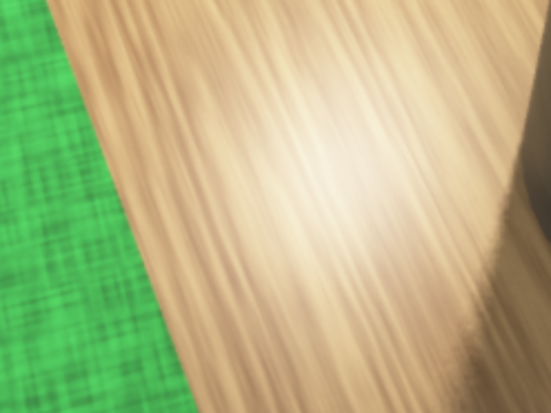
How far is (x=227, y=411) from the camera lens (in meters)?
0.148

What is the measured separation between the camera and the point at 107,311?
0.155m

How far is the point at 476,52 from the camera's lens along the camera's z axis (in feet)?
0.571

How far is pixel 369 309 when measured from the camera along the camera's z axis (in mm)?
155

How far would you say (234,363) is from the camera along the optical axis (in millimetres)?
151

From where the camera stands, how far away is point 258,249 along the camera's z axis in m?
0.159

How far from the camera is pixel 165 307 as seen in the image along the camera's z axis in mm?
155
